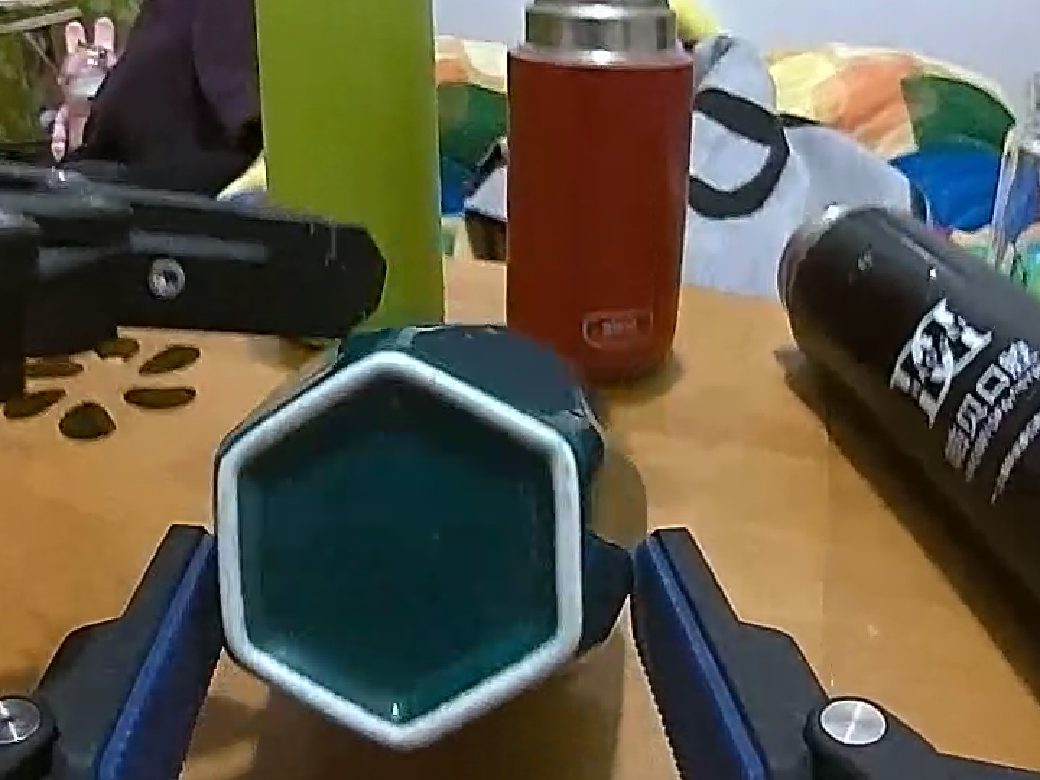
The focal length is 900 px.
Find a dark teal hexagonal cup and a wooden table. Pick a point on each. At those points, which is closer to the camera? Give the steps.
Dark teal hexagonal cup: pixel (405, 526), depth ≈ 10.2 cm
Wooden table: pixel (886, 597), depth ≈ 19.3 cm
Depths: 10.2 < 19.3
Closer: dark teal hexagonal cup
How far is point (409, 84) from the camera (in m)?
0.295
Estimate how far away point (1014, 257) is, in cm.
24.2
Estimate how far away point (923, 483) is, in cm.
23.4
